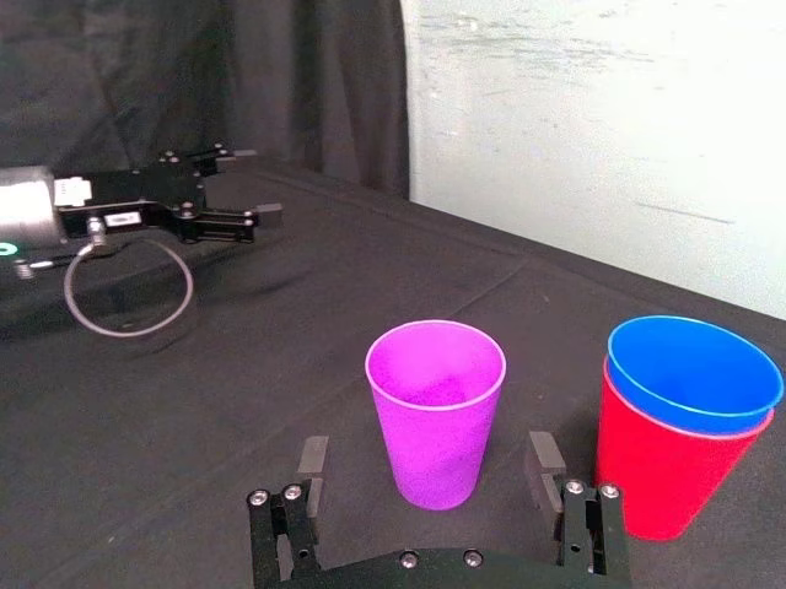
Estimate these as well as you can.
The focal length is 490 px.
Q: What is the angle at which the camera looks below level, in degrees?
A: 32
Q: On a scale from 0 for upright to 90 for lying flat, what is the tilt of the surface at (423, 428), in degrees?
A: 8
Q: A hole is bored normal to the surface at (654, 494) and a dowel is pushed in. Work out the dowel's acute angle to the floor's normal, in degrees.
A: 83
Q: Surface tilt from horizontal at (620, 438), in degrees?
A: 82
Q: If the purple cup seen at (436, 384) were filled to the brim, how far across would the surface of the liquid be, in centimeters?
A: 6.0
